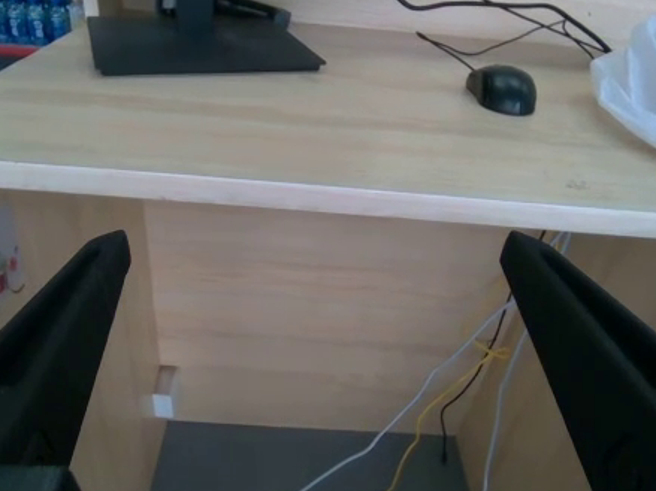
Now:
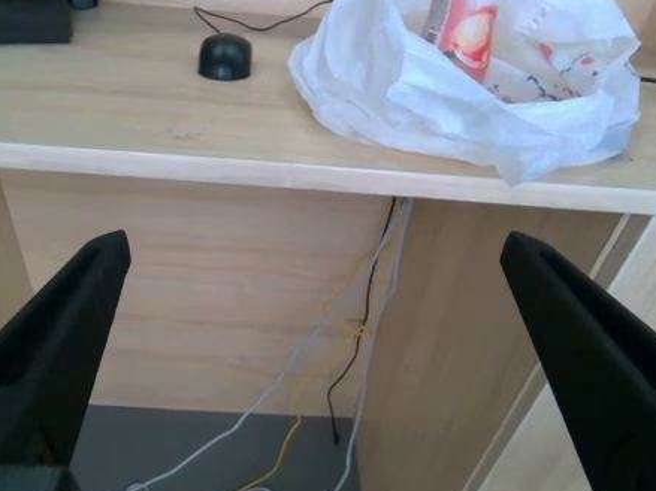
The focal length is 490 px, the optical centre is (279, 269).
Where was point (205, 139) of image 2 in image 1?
[612, 188]
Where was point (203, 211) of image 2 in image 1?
[350, 232]
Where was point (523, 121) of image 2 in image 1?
out of view
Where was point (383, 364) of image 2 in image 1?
[521, 385]
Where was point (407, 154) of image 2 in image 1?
out of view
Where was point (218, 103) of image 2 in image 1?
[553, 142]
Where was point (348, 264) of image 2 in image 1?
[488, 284]
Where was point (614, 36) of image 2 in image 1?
out of view
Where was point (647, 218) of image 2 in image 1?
out of view
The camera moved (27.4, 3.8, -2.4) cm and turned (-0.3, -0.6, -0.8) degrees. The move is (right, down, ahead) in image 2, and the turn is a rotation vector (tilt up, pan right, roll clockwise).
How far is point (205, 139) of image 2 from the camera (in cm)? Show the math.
In image 1: (612, 188)
Lens distortion: small
Corrected for the turn = (612, 188) rotated by (0.3, 0.6, 0.8) degrees = (621, 189)
Parallax in x = 621 − 205 = 416 px
Pixels from centre = 621 − 279 = 342 px
Depth = (focal length × move right − pixels from centre × move ahead) ÷ parallax = (490 × 27.4 − 342 × (-2.4)) ÷ 416 = (13426 − (-820.8)) ÷ 416 = 14246.8 ÷ 416 = 34.2 cm
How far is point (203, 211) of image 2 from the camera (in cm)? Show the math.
In image 1: (350, 232)
Lens distortion: small
Corrected for the turn = (350, 232) rotated by (0.3, 0.6, 0.8) degrees = (356, 230)
Parallax in x = 356 − 203 = 153 px
Pixels from centre = 356 − 279 = 77 px
Depth = (focal length × move right − pixels from centre × move ahead) ÷ parallax = (490 × 27.4 − 77 × (-2.4)) ÷ 153 = (13426 − (-184.8)) ÷ 153 = 13610.8 ÷ 153 = 89.0 cm
